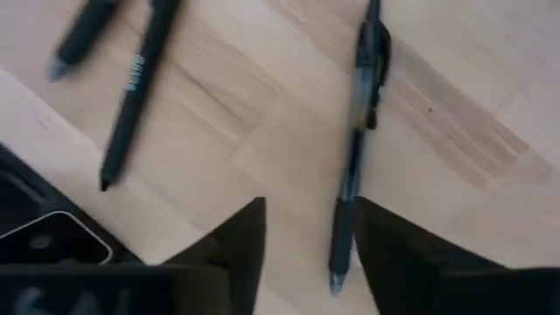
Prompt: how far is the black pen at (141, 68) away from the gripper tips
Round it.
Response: 4 in.

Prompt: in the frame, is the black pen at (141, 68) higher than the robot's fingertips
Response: Yes.

